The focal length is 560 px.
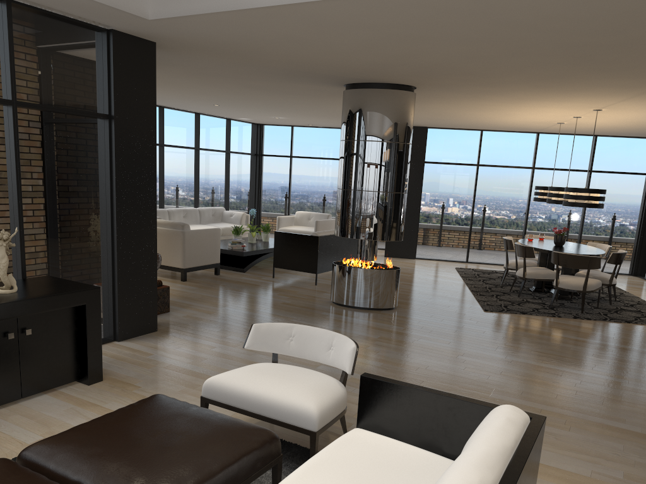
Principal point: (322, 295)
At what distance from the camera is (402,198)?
6.86 metres

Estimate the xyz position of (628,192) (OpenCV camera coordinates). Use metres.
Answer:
(6.11, -2.06, 11.14)

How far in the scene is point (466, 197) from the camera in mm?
11620

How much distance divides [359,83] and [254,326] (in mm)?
4126

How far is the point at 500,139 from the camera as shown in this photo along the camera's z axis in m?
11.3

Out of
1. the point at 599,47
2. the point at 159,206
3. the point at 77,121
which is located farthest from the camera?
the point at 159,206

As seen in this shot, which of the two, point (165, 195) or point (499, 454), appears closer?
point (499, 454)

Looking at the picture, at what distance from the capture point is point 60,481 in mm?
2214

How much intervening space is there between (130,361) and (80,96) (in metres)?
2.24

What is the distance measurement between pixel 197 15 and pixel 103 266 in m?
2.31

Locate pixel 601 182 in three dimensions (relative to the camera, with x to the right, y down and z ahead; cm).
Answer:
(559, -227, 1118)

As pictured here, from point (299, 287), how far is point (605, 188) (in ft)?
23.0

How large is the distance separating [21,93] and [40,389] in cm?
221

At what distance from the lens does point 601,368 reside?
5299mm

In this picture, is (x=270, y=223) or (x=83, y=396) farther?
(x=270, y=223)

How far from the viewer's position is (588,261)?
739cm

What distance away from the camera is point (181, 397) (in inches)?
159

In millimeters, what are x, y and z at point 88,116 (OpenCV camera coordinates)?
(-1979, -1508, 4702)

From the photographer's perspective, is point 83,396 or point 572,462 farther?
point 83,396

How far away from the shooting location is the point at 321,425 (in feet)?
9.78

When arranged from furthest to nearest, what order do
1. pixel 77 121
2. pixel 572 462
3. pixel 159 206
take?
1. pixel 159 206
2. pixel 77 121
3. pixel 572 462

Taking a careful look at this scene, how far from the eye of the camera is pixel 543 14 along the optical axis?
358 centimetres

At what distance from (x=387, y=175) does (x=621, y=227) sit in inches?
275
